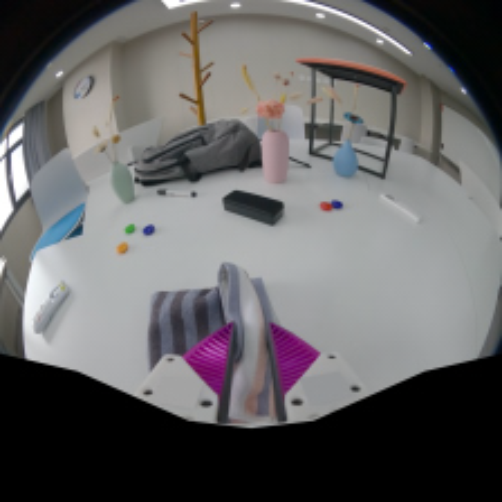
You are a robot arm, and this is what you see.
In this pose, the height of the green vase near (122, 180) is 5.2 in.
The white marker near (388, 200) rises 0.6 in from the table.
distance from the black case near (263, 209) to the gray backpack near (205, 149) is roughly 13.0 in
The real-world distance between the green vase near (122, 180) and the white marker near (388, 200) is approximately 31.1 in.
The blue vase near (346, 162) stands 4.4 in high.
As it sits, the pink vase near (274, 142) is 5.8 in tall.
